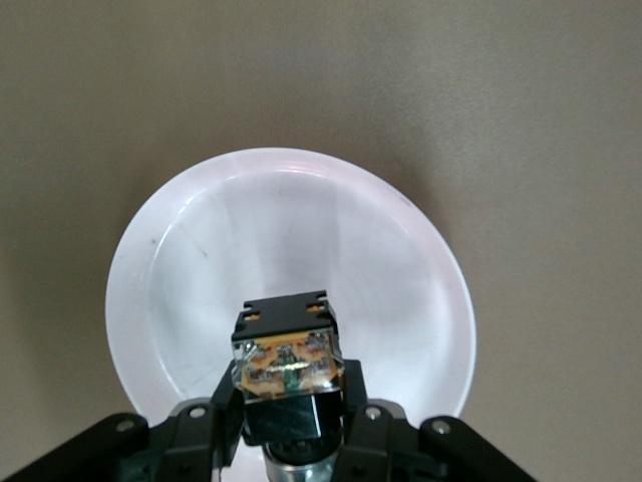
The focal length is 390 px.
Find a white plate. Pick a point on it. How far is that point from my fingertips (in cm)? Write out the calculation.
Where the fingertips would meet: at (298, 384), depth ≈ 16.4 cm
White plate: at (255, 223), depth ≈ 19.4 cm
Ahead = object depth - fingertip depth = 19.4 - 16.4 = 3.0 cm
Right of the fingertips ≈ -2.3 cm
Down from the fingertips ≈ -6.9 cm
Straight-line distance = √(ahead² + right² + down²) = √(3.0² + (-2.3)² + (-6.9)²) = 7.9 cm
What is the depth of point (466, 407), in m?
0.203
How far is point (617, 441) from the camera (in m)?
0.195
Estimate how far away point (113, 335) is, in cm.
20.5
